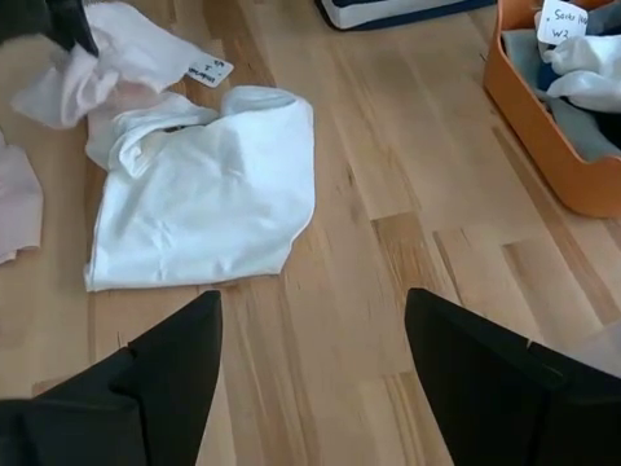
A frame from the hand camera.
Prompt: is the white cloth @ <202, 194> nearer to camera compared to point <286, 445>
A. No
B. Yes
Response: A.

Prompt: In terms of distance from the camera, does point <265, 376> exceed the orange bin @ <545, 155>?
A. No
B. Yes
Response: A.

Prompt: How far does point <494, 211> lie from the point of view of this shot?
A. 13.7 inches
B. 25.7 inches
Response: A.

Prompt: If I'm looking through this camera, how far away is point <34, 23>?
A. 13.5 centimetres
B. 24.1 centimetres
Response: B.

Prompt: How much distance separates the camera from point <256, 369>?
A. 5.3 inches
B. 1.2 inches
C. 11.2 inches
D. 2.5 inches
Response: C.

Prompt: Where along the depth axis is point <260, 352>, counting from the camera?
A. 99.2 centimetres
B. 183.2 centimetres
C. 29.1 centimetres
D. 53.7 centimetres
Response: C.

